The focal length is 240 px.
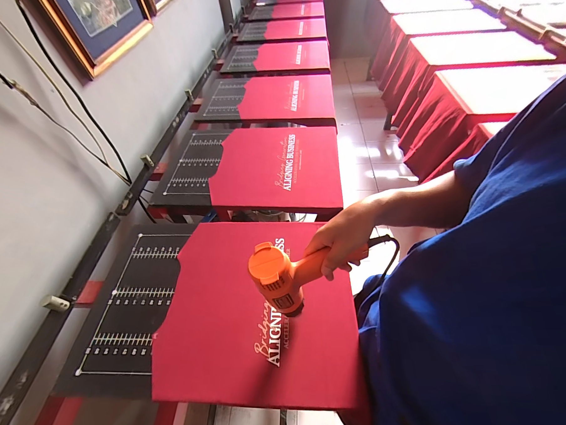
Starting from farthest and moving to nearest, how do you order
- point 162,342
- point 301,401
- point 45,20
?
point 45,20
point 162,342
point 301,401

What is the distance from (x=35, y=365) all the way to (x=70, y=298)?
0.14 m

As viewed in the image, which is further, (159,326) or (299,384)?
(159,326)

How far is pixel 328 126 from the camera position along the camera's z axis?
100.1 cm

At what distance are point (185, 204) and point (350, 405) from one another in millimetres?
646

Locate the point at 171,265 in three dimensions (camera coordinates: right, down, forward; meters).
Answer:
(-0.285, 0.137, 0.615)

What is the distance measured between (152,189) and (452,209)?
96.7cm

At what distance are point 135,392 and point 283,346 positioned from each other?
294 mm

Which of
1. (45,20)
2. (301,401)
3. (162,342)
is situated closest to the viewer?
(301,401)

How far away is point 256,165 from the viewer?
33.70 inches

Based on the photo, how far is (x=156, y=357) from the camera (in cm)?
48.6

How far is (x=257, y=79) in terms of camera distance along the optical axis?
4.384ft

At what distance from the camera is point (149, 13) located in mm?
1016

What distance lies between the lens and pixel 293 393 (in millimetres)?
436

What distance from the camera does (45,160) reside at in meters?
0.60

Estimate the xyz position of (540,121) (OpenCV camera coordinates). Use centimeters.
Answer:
(24.7, -8.7, 23.0)

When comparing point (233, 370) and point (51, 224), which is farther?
point (51, 224)

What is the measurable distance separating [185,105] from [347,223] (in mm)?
1156

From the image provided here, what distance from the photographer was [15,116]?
0.54m

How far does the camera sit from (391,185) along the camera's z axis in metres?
2.19

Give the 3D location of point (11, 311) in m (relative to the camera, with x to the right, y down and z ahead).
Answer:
(-0.610, 0.222, 0.538)

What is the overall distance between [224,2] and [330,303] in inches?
103.92
